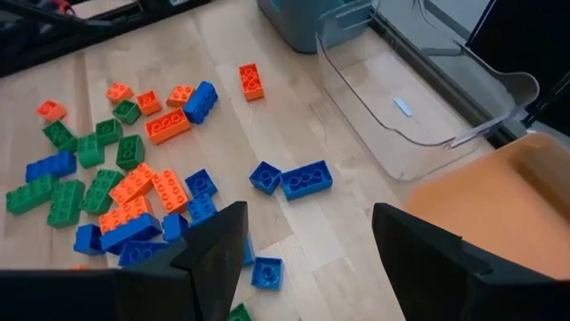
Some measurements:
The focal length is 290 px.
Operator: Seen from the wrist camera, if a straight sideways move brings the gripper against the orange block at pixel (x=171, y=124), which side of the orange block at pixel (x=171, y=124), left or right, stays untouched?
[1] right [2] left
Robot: 2
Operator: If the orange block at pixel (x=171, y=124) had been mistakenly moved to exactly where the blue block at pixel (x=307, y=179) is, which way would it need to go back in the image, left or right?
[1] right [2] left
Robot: 2
